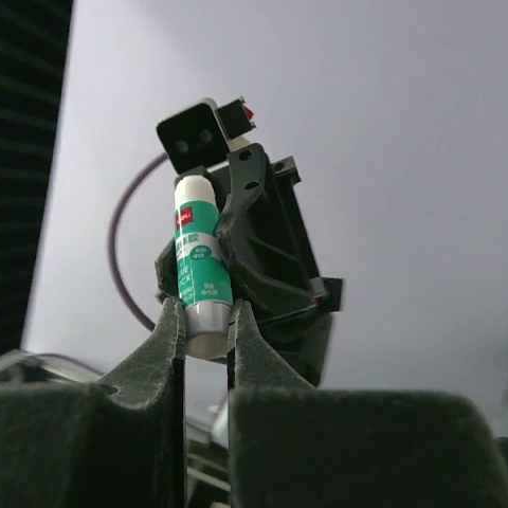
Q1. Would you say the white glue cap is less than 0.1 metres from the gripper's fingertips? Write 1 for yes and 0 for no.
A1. 1

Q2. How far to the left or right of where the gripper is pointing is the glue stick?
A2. My estimate is 0.005 metres to the left.

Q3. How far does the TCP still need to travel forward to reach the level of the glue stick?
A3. Roughly 0.012 metres.

